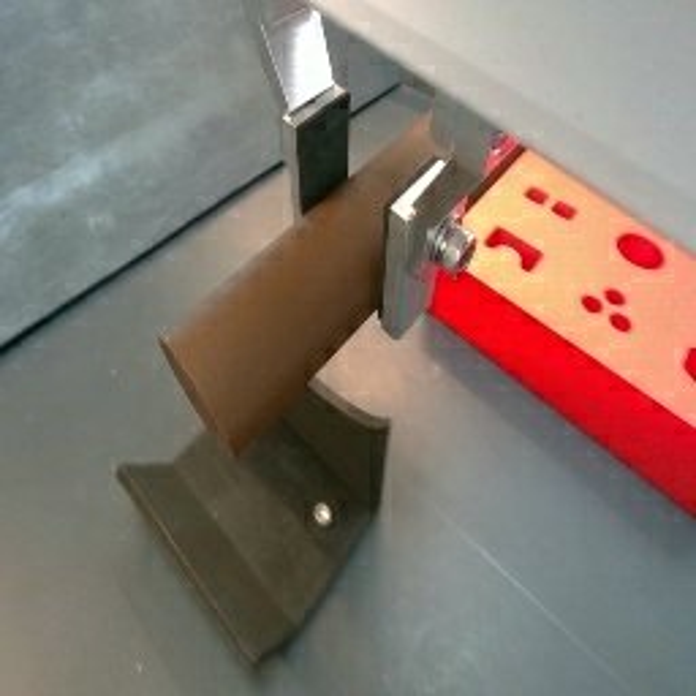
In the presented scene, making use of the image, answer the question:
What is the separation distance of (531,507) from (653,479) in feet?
0.28

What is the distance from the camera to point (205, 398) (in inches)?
4.48

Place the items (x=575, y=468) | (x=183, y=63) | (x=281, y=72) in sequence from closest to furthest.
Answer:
(x=281, y=72) < (x=575, y=468) < (x=183, y=63)

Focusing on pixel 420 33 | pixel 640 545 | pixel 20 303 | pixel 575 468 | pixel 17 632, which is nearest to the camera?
pixel 420 33

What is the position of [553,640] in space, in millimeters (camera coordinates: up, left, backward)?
(-123, -120, -236)

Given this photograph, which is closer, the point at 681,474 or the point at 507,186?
the point at 681,474

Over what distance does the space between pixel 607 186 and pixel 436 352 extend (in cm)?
28.7

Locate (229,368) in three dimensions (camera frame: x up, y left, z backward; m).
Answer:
(-0.004, 0.031, -0.117)

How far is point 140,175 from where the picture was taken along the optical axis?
1.318 feet

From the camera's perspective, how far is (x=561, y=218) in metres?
0.35

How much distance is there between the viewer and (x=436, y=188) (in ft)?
0.39

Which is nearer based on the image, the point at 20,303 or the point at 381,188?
the point at 381,188

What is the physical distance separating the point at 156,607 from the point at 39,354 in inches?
7.91

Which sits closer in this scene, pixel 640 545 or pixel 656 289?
pixel 640 545

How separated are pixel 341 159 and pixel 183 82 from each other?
358 millimetres

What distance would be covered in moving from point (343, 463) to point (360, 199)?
153 mm

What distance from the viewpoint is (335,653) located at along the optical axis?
0.23 m

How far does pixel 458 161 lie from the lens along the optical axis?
120 mm

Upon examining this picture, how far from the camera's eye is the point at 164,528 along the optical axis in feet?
0.75

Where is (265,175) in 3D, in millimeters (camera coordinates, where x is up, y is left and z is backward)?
(146, 85, -478)

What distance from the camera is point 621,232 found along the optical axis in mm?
346

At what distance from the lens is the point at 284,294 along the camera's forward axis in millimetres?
126

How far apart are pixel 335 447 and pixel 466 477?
0.306 feet
